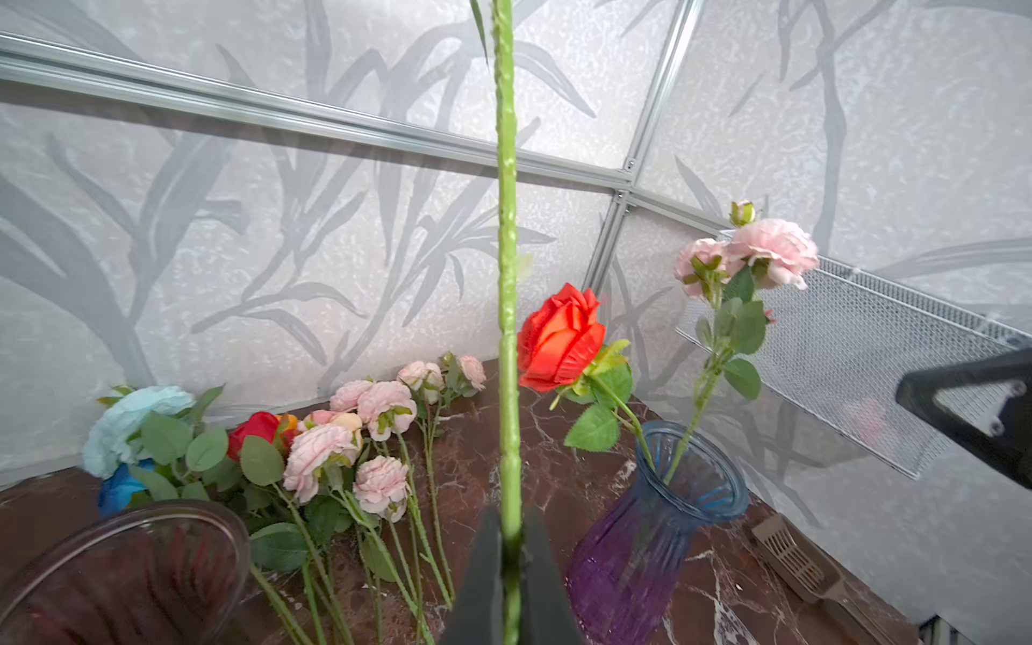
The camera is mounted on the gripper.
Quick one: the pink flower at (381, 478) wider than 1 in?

Yes

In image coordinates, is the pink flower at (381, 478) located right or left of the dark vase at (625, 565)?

left

